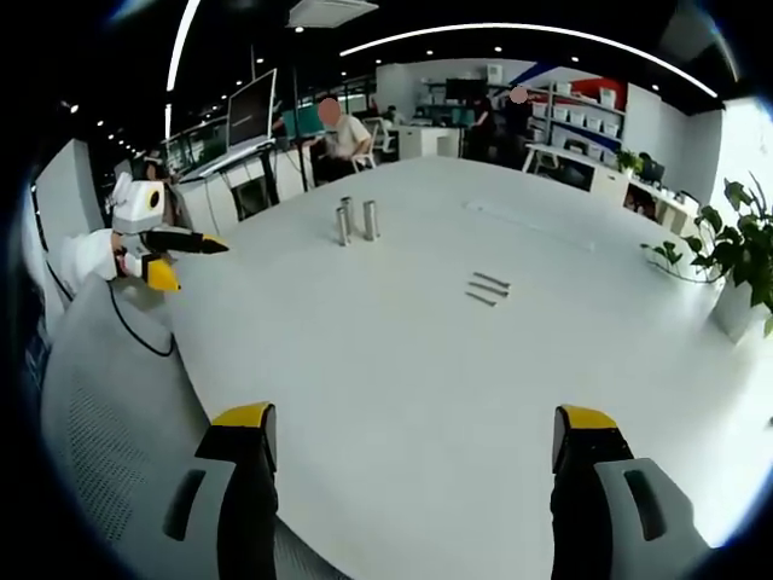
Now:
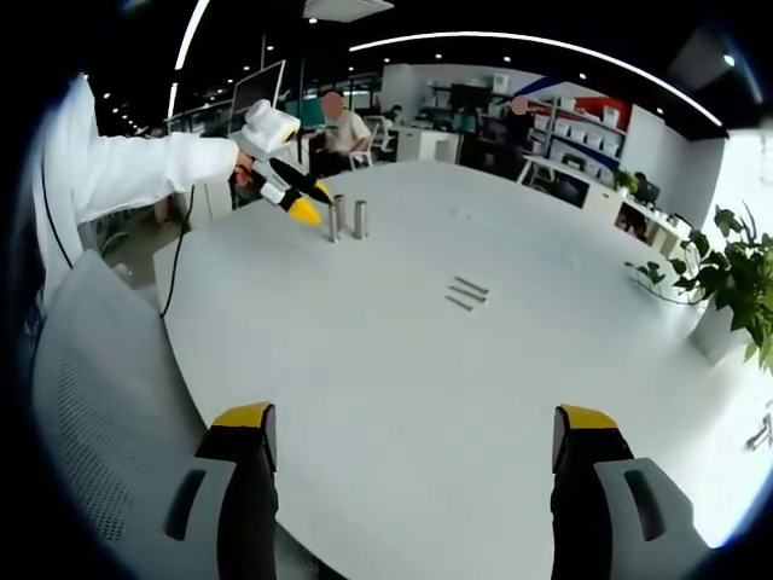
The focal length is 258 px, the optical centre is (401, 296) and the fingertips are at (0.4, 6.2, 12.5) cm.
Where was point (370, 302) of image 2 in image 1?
[387, 305]
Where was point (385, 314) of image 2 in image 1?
[404, 316]
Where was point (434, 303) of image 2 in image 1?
[453, 301]
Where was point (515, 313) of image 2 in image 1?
[537, 305]
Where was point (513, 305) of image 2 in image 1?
[533, 296]
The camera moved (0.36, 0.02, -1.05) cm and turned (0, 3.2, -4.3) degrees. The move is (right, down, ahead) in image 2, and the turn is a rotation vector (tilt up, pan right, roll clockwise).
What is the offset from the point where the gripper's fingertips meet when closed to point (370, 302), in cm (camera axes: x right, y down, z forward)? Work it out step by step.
In image 1: (387, 305)
Lens distortion: small
Without the rotation = (387, 305) rotated by (0, -3.2, 4.3) degrees = (372, 303)
Disparity in x = 372 − 370 = 2 px, too small to triangulate
Estimated depth ≈ 30.7 cm
Right of the camera = (x − centre x) × depth / focal length = (370 − 401) × 30.7 / 258 = -3.7 cm
Down from the camera = (y − centre y) × depth / focal length = (302 − 296) × 30.7 / 258 = 0.7 cm
Offset = (right, down, depth) − fingertips = (-3.7, 0.7, 30.7) − (0.4, 6.2, 12.5) = (-4.1, -5.5, 18.2) cm
Between the fingers? no
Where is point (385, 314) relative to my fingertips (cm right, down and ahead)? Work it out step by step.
In image 1: (404, 316)
Lens distortion: small
Without the rotation = (404, 316) rotated by (0, -3.2, 4.3) degrees = (388, 316)
Disparity in x = 388 − 385 = 3 px, too small to triangulate
Estimated depth ≈ 29.2 cm
Right of the camera = (x − centre x) × depth / focal length = (385 − 401) × 29.2 / 258 = -1.8 cm
Down from the camera = (y − centre y) × depth / focal length = (314 − 296) × 29.2 / 258 = 2.0 cm
Offset = (right, down, depth) − fingertips = (-1.8, 2.0, 29.2) − (0.4, 6.2, 12.5) = (-2.2, -4.2, 16.7) cm
Between the fingers? no
